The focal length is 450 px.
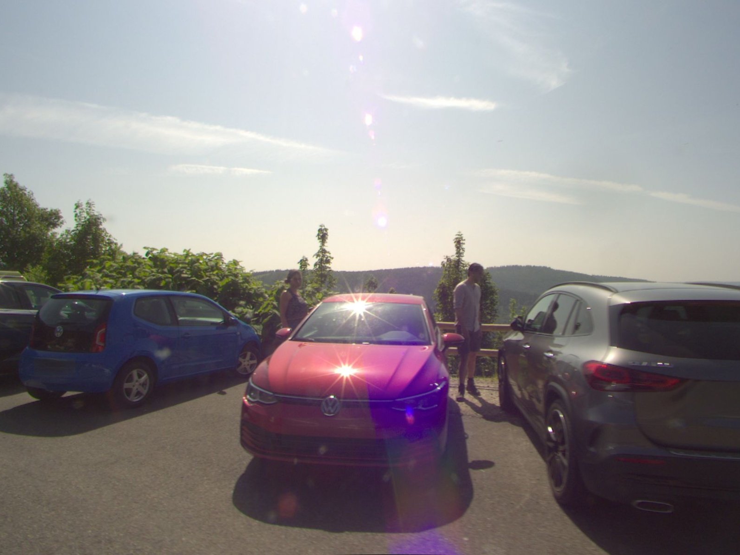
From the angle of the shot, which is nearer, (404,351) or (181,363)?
(404,351)

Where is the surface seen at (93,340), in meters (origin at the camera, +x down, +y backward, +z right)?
(0.73, -5.66, -3.35)

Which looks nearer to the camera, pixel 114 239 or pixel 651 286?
pixel 651 286

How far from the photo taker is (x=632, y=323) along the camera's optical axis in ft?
9.34

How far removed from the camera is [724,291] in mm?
3090

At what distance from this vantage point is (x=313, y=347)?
4.31m

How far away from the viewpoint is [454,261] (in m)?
13.6

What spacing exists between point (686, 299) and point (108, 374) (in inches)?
232

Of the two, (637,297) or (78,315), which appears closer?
(637,297)

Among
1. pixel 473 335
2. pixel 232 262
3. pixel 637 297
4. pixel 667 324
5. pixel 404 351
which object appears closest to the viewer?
pixel 667 324

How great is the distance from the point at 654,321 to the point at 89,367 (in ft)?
19.2

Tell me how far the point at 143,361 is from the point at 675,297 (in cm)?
608

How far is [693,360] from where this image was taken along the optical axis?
2.62 metres

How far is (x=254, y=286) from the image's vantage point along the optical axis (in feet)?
36.5

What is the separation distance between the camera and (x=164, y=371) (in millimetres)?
6284

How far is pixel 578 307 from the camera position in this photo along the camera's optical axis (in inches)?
147

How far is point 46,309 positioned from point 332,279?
10.3 m

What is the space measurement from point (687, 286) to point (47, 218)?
35005 millimetres

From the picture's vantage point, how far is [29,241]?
2816cm

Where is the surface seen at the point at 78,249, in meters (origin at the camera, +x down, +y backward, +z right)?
(-1.04, -18.35, -11.39)

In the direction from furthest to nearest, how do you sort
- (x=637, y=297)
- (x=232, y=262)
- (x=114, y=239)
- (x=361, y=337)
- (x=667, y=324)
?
(x=114, y=239) → (x=232, y=262) → (x=361, y=337) → (x=637, y=297) → (x=667, y=324)

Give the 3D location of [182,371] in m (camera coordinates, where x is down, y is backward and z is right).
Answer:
(1.28, -6.57, -2.67)

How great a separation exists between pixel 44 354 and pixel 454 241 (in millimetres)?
10314
